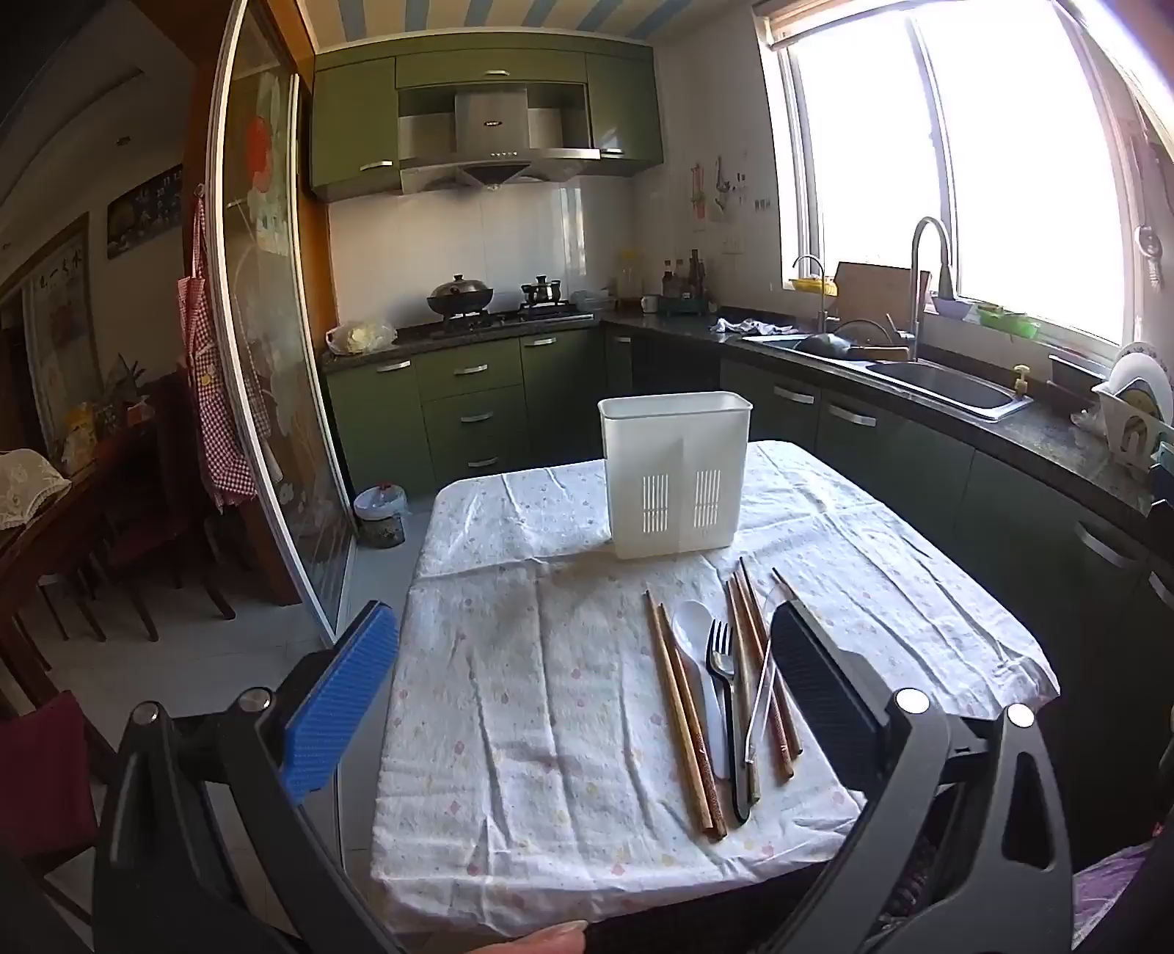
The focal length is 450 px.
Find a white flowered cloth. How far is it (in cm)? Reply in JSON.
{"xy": [532, 803], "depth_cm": 23.1}
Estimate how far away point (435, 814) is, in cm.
22.0
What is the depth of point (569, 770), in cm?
25.2
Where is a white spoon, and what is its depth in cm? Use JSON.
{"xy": [690, 621], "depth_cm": 37.5}
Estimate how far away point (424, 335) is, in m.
1.96
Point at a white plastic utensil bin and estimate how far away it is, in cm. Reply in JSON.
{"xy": [674, 452], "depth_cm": 41.3}
